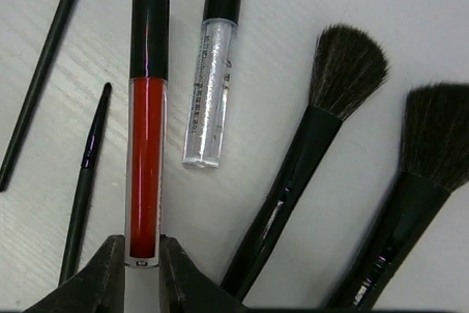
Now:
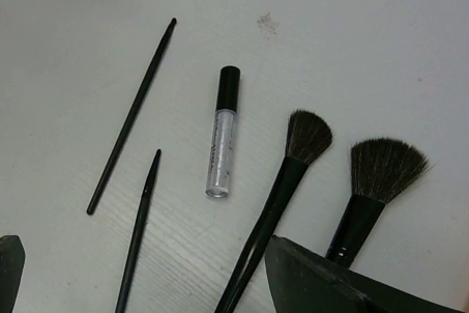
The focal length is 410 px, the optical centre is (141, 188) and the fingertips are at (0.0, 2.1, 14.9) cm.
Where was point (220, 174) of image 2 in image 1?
[206, 135]
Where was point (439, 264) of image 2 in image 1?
out of view
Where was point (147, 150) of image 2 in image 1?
[89, 83]
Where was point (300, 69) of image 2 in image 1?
out of view
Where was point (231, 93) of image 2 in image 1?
out of view
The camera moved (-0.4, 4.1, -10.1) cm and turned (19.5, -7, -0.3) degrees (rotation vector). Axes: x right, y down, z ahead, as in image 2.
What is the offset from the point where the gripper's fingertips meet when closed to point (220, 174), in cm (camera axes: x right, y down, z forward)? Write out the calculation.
Same point in image 1: (206, 135)
Lens distortion: small
With the camera's turn undone = (206, 135) rotated by (-19.5, 7, 0.3) degrees = (260, 277)
Parallax in y = 277 - 174 = 103 px
Pixels from centre = 277 - 188 = 89 px
Depth = (focal length * move down - pixels from centre * move ahead) / parallax = (410 * 4.1 - 89 * (-10.1)) / 103 = (1681 - (-898.9)) / 103 = 2579.9 / 103 = 25.0 cm
Right of the camera = (x - centre x) * depth / focal length = (220 - 141) * 25.0 / 410 = 4.8 cm
Down from the camera = (y - centre y) * depth / focal length = (174 - 188) * 25.0 / 410 = -0.9 cm
Offset = (right, down, depth) - fingertips = (4.8, -0.9, 25.0) - (0.0, 2.1, 14.9) = (4.8, -3.0, 10.1) cm
Between the fingers? no
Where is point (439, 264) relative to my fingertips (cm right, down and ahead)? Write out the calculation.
Same point in image 1: out of view, so can't triangulate
Estimated depth ≈ 22.0 cm
Right of the camera ≈ 16.3 cm
Down from the camera ≈ 4.2 cm
Offset = (right, down, depth) - fingertips = (16.3, 4.2, 22.0) - (0.0, 2.1, 14.9) = (16.3, 2.1, 7.1) cm
Between the fingers? no
